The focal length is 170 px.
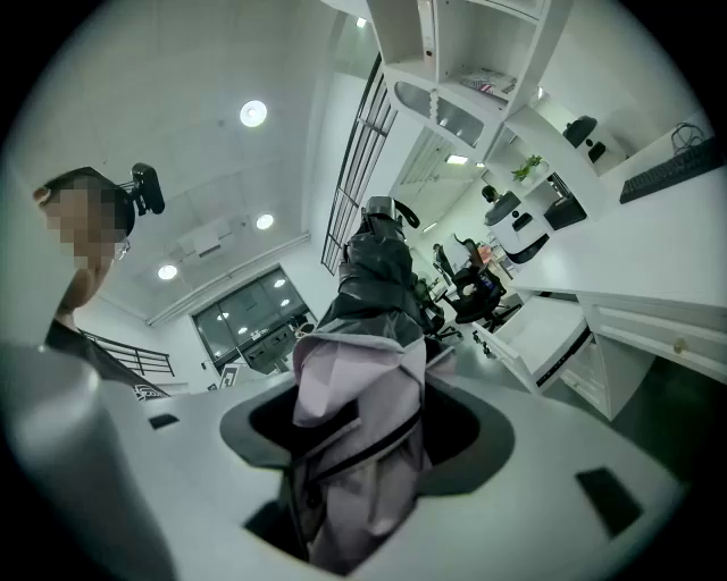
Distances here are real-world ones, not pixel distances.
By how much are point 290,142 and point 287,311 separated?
15.214 ft

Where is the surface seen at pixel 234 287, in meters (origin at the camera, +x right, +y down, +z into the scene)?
(-4.078, -0.008, 4.705)

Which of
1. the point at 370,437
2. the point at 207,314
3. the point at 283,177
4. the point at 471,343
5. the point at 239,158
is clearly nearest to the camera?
the point at 370,437

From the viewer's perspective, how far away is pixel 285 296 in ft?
17.47

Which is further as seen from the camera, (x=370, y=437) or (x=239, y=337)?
(x=239, y=337)

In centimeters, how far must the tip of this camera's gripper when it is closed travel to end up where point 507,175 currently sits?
100.5

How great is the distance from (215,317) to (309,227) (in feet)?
13.90

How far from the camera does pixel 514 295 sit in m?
1.78

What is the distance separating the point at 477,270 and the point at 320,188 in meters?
4.02

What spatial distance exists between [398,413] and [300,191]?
5.37m

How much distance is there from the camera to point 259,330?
470.6 centimetres

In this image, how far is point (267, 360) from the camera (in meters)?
4.46

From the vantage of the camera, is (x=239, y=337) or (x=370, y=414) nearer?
(x=370, y=414)

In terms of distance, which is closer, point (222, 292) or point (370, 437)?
point (370, 437)

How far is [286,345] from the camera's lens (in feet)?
15.74

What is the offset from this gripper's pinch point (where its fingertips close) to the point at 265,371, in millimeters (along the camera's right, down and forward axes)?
(-2844, 2390, 4208)

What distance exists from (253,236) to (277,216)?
94.2 centimetres

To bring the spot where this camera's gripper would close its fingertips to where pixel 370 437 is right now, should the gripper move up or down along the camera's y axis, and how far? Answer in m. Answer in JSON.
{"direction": "down", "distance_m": 0.023}

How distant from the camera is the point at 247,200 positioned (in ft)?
11.42

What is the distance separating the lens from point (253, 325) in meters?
4.71

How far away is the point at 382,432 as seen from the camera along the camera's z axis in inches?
2.85

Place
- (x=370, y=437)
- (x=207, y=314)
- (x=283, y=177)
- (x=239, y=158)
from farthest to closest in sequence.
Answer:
(x=207, y=314)
(x=283, y=177)
(x=239, y=158)
(x=370, y=437)

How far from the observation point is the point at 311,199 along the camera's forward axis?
4514 mm

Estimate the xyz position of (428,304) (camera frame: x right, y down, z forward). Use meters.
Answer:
(0.884, 0.227, 2.223)

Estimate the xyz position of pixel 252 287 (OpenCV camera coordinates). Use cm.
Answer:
(-362.2, -0.8, 506.9)

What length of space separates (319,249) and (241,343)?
3.92 metres

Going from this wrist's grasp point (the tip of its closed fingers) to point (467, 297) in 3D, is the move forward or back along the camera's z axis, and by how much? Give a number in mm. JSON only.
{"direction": "forward", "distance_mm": 1412}
